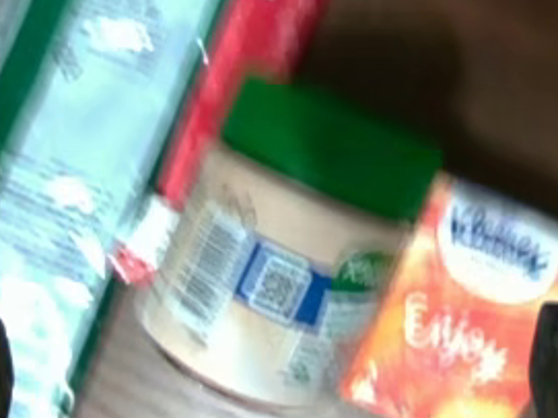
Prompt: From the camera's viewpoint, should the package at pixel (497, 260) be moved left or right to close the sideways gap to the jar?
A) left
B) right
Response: A

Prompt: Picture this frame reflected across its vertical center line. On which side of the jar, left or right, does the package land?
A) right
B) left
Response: B

